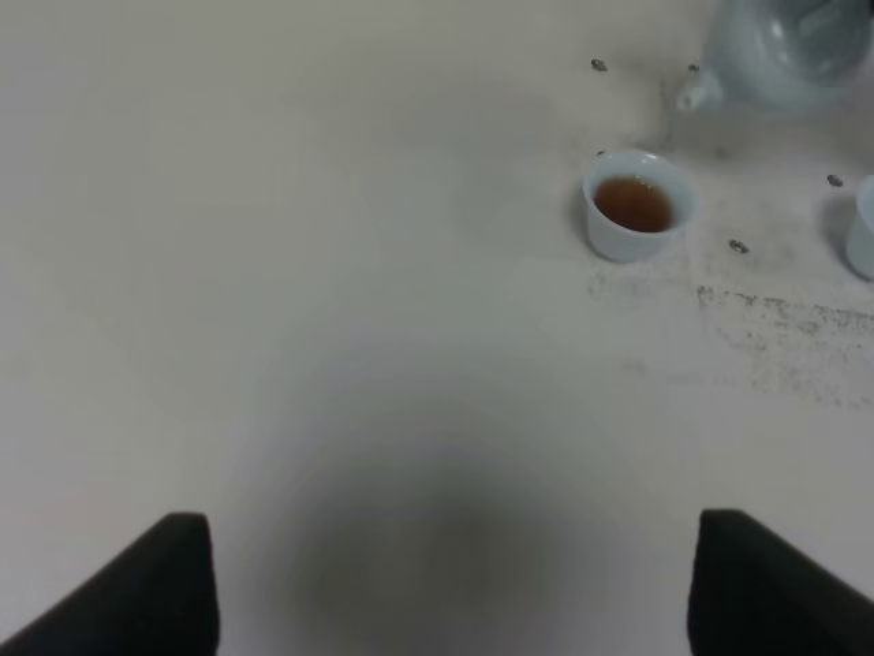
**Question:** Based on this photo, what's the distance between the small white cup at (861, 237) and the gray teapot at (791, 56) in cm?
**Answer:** 11.6 centimetres

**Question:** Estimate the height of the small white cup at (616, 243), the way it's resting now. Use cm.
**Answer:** 3.2 centimetres

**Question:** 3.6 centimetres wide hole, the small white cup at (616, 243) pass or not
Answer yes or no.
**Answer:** no

